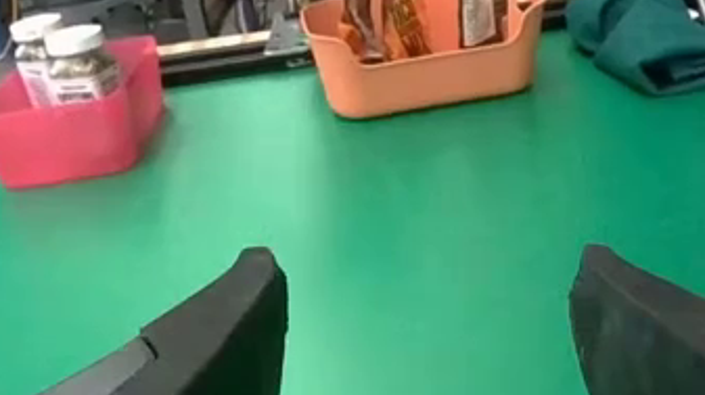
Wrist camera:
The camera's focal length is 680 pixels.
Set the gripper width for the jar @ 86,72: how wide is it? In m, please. About 0.051 m
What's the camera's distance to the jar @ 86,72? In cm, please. About 54.9 cm
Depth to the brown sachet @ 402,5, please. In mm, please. About 580 mm
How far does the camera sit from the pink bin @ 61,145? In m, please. About 0.542 m
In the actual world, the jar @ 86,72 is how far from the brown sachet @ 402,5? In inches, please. About 10.5 in
